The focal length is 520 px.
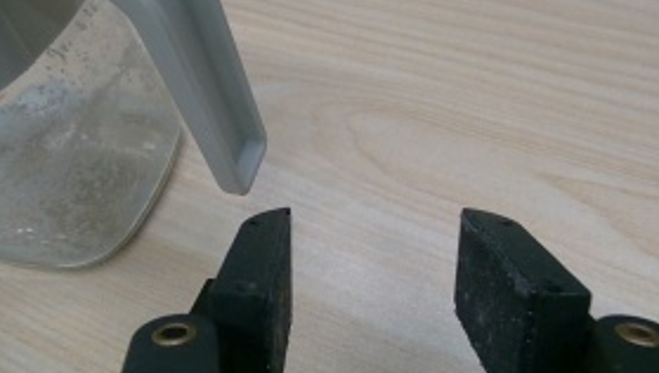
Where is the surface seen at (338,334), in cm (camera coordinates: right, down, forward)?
(0.3, 4.2, 14.3)

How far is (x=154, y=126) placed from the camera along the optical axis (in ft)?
0.632

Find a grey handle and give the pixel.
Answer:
(187, 46)

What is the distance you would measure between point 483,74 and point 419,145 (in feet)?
0.144

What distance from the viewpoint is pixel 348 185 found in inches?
6.79

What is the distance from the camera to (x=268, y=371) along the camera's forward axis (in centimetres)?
7.2

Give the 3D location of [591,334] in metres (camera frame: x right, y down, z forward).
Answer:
(0.036, 0.020, 0.069)

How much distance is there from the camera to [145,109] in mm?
198

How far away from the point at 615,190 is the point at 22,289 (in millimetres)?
190

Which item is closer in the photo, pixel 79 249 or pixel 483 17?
pixel 79 249

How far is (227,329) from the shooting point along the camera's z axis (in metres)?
0.071

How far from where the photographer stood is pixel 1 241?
0.538 ft

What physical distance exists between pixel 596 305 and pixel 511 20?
0.127 meters

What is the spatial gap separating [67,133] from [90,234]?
0.047m

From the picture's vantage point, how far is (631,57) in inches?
7.91

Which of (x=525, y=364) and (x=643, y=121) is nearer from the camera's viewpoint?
(x=525, y=364)

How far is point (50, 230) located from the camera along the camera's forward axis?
16.7 cm

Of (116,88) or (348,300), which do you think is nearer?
(348,300)
